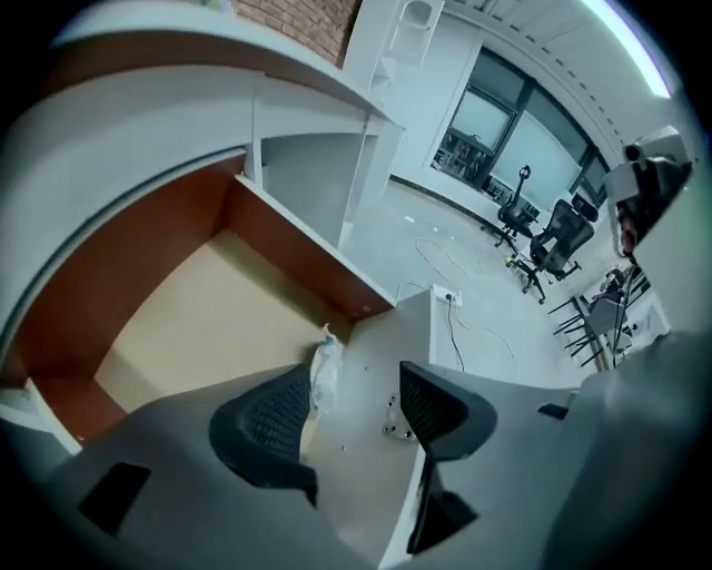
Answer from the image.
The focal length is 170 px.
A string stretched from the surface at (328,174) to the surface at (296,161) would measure 17.1 cm.
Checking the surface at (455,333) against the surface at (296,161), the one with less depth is the surface at (296,161).
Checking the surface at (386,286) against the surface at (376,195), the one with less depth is the surface at (386,286).
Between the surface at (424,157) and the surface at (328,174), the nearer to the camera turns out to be the surface at (328,174).
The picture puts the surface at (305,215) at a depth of 87.1 cm.
